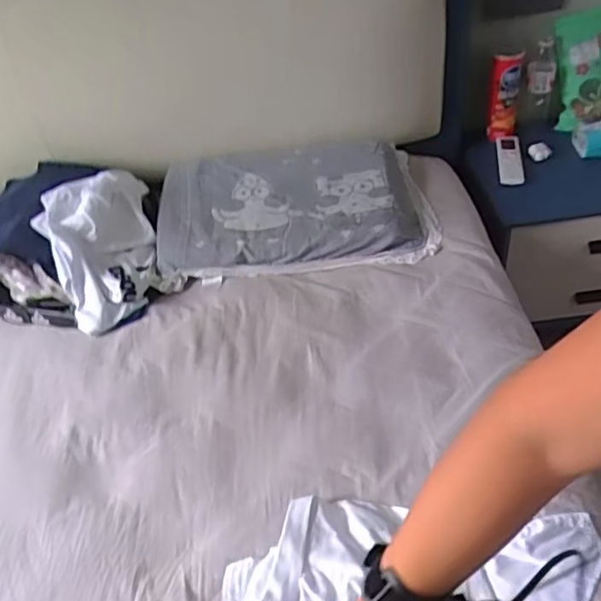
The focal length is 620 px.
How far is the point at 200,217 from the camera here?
1272 millimetres

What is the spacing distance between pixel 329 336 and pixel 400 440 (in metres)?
0.242

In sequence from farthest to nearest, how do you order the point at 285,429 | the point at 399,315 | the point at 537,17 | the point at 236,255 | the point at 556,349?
the point at 537,17 > the point at 236,255 > the point at 399,315 > the point at 285,429 > the point at 556,349

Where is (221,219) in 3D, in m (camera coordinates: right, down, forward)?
(-0.162, -0.165, 1.263)

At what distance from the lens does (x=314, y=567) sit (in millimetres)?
747

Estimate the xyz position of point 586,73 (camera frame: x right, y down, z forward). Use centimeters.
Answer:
(60.5, -48.0, 130.5)

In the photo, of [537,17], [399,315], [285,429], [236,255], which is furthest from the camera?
[537,17]

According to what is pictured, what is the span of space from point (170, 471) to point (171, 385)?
0.159m

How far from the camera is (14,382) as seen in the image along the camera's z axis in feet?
3.450

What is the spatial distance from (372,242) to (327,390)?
326 millimetres

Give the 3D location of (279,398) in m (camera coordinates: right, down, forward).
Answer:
(-0.034, 0.157, 0.993)

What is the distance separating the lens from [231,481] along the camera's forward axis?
896 millimetres

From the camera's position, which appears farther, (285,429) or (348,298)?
(348,298)

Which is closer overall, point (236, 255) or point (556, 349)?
point (556, 349)

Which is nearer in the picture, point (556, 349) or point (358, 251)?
point (556, 349)

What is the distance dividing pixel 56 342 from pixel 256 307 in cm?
36.9

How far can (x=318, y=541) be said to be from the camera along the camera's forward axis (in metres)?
0.776

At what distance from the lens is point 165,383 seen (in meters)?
1.035

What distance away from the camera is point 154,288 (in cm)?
120.3

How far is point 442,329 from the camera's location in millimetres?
1041

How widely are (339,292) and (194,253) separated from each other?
295 mm

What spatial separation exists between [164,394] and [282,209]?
1.513ft

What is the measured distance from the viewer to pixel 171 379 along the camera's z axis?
1.040 metres
